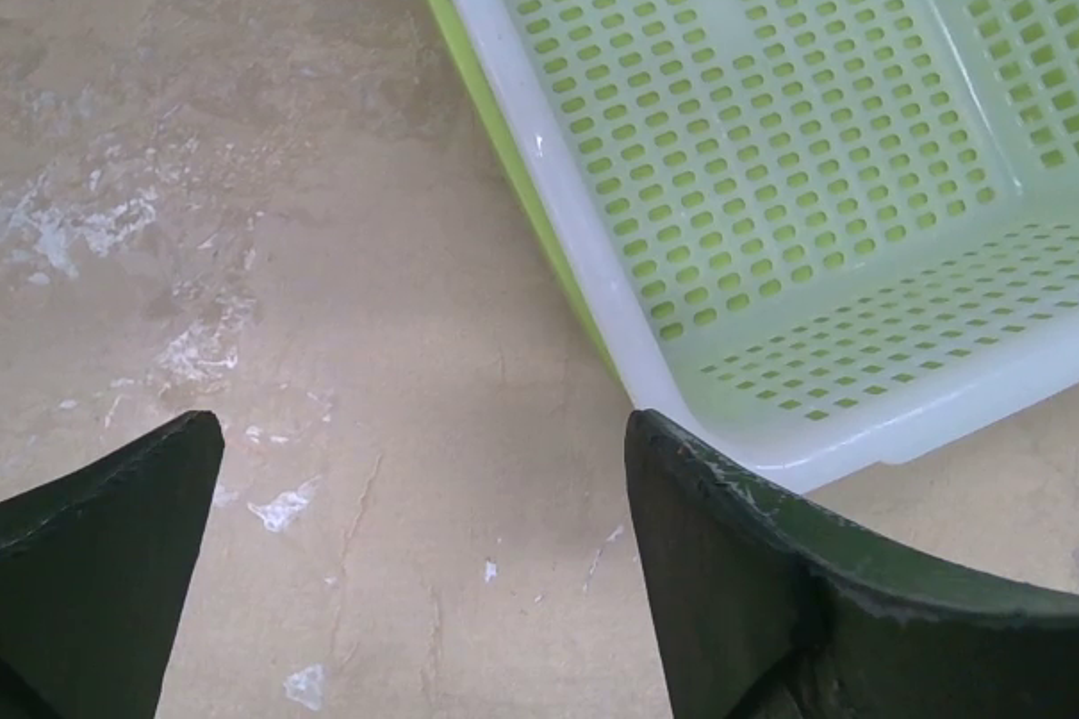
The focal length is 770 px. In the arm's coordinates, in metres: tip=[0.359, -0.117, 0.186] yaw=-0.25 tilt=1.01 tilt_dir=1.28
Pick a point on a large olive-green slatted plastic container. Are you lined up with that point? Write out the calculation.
Large olive-green slatted plastic container: pixel (844, 72)
Going straight down, the gripper lands at: (412, 424)
Error right in the picture: about 0.189 m
Error up in the picture: about 0.157 m
Picture right, in the arm's axes = (cos(yaw), sin(yaw)) = (cos(-0.25), sin(-0.25)) = (0.969, -0.247)
Picture up, in the arm's axes = (-sin(yaw), cos(yaw)) = (0.247, 0.969)
Move = error right * picture right + error up * picture up = 0.189 * (0.969, -0.247) + 0.157 * (0.247, 0.969) = (0.222, 0.105) m
New position = tip + move = (0.359, -0.117) + (0.222, 0.105) = (0.581, -0.012) m
Distance to move = sqrt(0.222^2 + 0.105^2) = 0.246 m
Lined up (within 0.02 m)? 0.246 >= 0.02, so no
